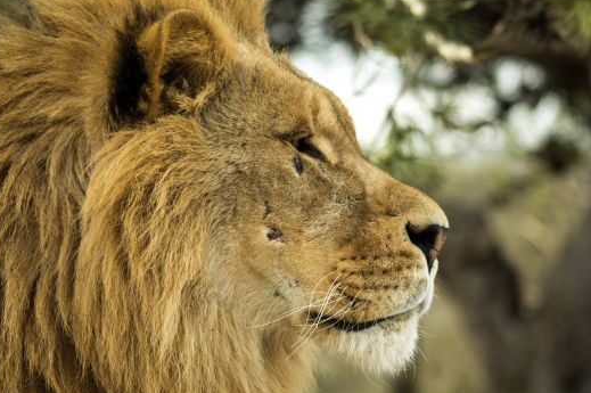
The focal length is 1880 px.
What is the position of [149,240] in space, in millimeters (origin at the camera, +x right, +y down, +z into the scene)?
(-376, 115, 4858)

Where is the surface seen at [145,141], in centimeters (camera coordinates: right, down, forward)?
(-39, -14, 490)

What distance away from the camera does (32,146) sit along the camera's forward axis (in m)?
4.99

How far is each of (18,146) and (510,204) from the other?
1610 cm

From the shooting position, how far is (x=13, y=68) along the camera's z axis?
5.14m

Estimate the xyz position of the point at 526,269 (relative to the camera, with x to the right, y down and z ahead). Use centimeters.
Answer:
(308, 97, 2517)

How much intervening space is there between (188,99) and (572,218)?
17.7m

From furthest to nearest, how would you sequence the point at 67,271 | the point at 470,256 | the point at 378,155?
the point at 470,256 > the point at 378,155 > the point at 67,271

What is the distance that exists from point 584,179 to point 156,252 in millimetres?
14001

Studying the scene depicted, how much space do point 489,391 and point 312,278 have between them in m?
10.3

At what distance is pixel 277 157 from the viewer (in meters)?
5.14

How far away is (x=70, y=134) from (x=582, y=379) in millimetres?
9035

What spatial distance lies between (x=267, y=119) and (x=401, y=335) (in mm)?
716

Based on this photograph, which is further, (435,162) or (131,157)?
(435,162)

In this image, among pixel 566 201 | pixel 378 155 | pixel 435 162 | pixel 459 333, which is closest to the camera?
pixel 378 155

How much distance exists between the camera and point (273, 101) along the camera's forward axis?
532cm

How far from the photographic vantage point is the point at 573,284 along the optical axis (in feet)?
44.0

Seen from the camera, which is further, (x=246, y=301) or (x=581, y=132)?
(x=581, y=132)

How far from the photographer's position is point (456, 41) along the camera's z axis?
27.0ft

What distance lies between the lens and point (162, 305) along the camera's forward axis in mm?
4810

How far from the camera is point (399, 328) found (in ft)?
17.3

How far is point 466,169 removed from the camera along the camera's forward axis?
880 inches

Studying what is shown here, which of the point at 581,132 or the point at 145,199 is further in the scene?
the point at 581,132
